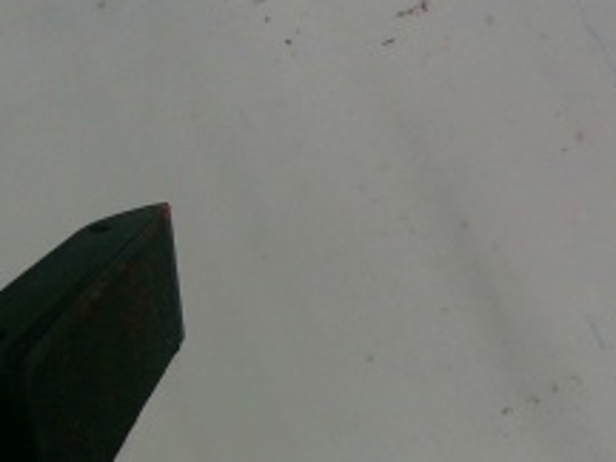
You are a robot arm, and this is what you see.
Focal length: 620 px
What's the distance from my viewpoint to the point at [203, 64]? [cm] 26.5 cm
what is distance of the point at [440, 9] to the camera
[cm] 24.3 cm
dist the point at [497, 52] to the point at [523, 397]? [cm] 13.8 cm
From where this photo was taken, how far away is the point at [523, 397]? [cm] 23.9 cm
